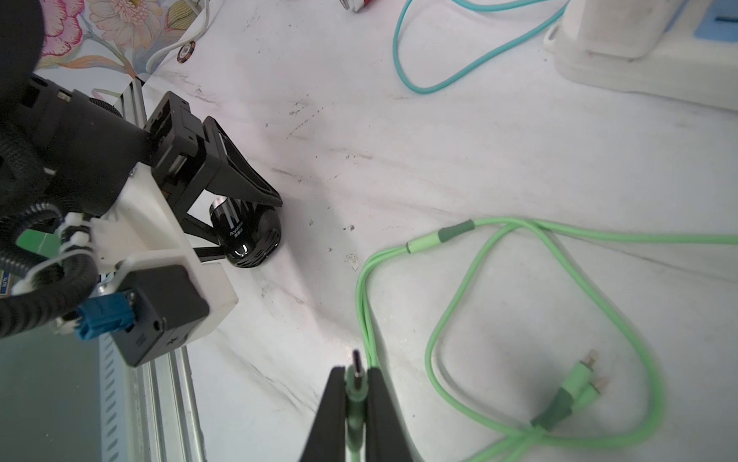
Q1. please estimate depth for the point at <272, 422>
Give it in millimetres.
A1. 201 mm.

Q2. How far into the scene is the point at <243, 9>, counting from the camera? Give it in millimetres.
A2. 389 mm.

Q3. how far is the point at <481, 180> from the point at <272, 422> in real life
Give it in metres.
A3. 0.212 m.

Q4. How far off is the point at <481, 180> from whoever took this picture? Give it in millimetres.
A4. 184 mm.

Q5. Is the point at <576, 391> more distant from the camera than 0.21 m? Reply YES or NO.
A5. NO.

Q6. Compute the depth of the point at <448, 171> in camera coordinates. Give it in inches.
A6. 7.7 in.

